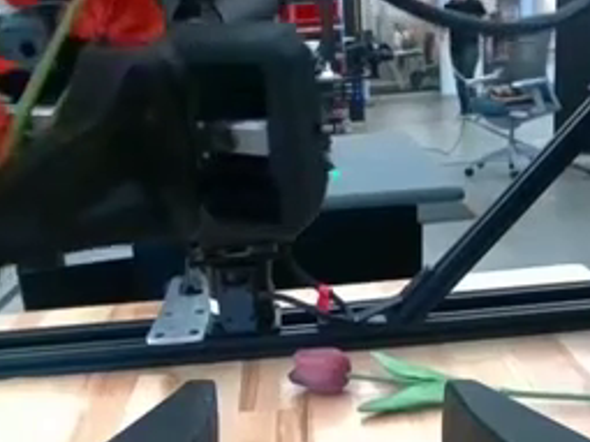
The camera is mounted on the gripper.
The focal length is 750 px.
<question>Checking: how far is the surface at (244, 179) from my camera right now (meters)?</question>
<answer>The depth is 0.215 m.</answer>
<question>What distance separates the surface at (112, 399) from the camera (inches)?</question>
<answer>It's about 22.5 in away.</answer>
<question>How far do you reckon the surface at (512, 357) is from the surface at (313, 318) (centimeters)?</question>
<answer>I'd say 16.9 cm.</answer>
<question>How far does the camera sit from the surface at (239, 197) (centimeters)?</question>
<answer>Its depth is about 21.7 cm.</answer>
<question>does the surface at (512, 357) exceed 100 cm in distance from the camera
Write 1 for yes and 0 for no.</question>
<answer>0</answer>
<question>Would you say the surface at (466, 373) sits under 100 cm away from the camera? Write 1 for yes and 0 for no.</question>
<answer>1</answer>
